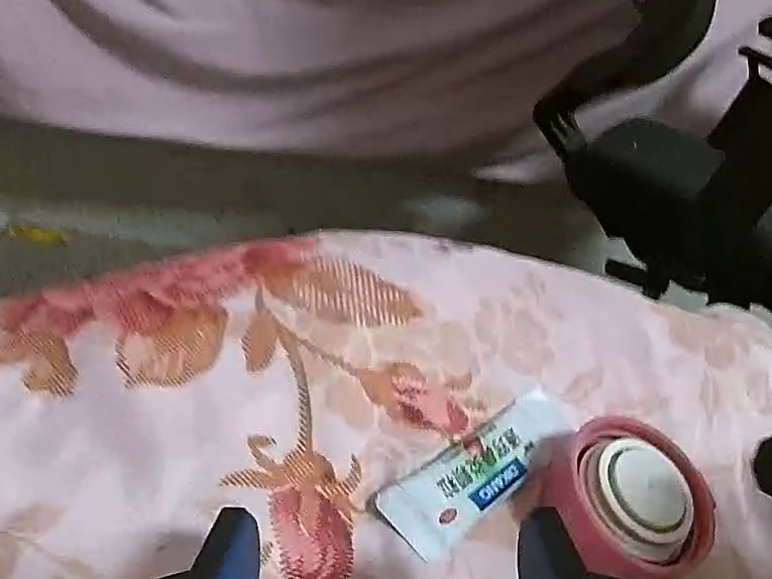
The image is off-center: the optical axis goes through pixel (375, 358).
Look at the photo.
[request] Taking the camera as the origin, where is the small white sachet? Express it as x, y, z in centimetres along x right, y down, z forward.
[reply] 2.2, 3.4, 17.1
